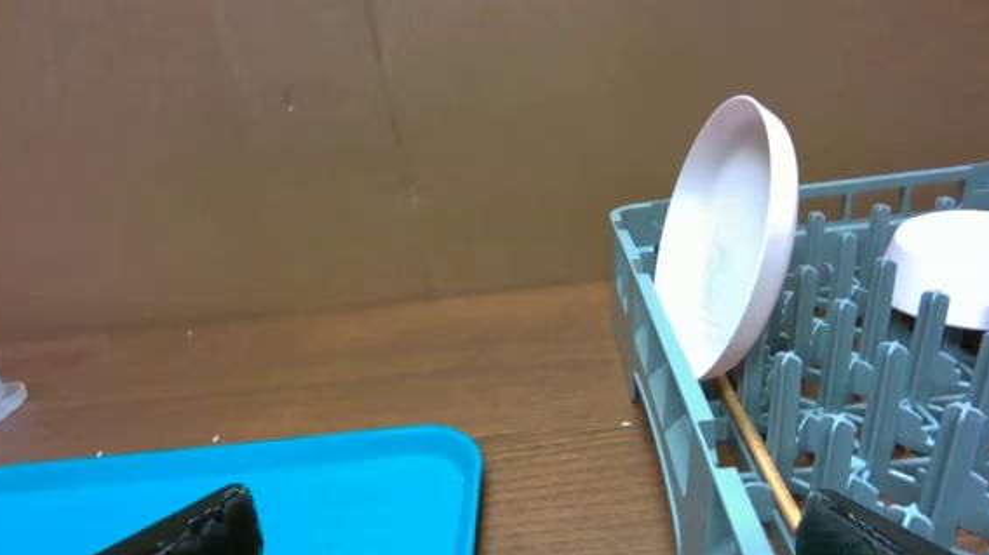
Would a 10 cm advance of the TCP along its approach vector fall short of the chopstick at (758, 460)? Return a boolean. true
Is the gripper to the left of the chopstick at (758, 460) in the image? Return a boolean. true
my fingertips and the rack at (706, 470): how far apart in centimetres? 14.2
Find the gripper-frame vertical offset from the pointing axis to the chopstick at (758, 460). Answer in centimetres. 13.4 down
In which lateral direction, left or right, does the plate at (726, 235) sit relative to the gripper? right
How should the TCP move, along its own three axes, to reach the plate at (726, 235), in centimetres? 13.4 right, 4.1 down, 29.8 forward
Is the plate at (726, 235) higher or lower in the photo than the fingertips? higher
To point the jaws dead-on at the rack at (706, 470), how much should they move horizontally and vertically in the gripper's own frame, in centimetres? 6.8 right, 7.4 down
